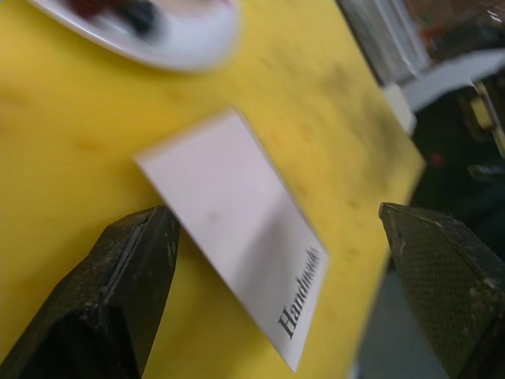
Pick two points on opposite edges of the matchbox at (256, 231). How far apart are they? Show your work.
Physical span ~ 8.0 cm
Endpoints: (184, 133), (313, 309)
Apparent span = sqrt((313 - 184)**2 + (309 - 133)**2) = 218 px
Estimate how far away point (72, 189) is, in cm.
8.1
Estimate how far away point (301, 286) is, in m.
0.118
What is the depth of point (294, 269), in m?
0.118
